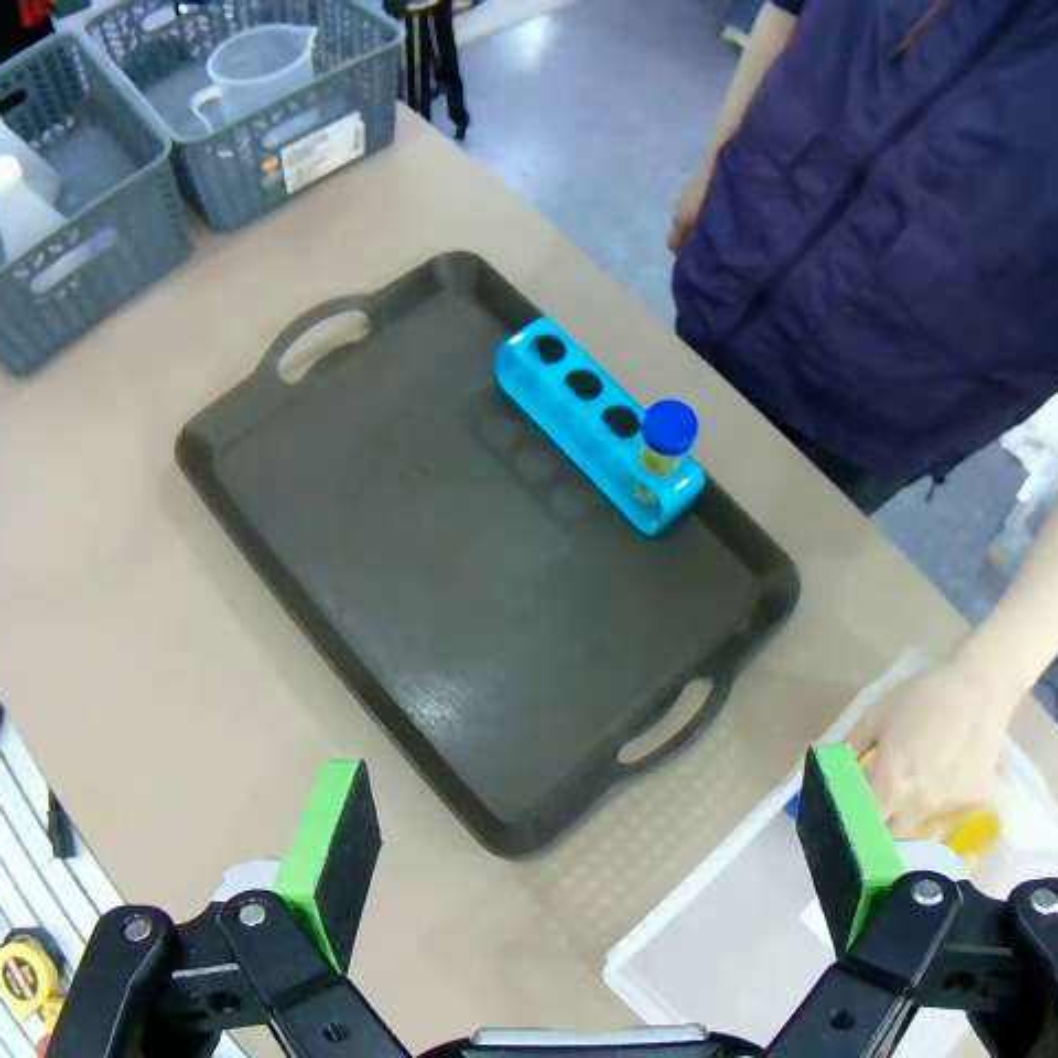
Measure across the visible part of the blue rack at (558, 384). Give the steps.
Physical size ≈ 17.3 cm
Opposite edges: (511, 338), (684, 511)
Apparent size = √((684 - 511)² + (511 - 338)²) = 245 px
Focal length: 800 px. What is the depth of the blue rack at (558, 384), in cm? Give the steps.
Distance from the camera = focal length × physical size / apparent size = 800 × 17.3 / 245 = 56.5 cm
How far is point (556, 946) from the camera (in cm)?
47.1
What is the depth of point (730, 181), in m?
0.600
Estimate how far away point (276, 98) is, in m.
0.537
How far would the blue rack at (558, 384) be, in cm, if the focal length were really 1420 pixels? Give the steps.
Distance from the camera = focal length × physical size / apparent size = 1420 × 17.3 / 245 = 100.3 cm
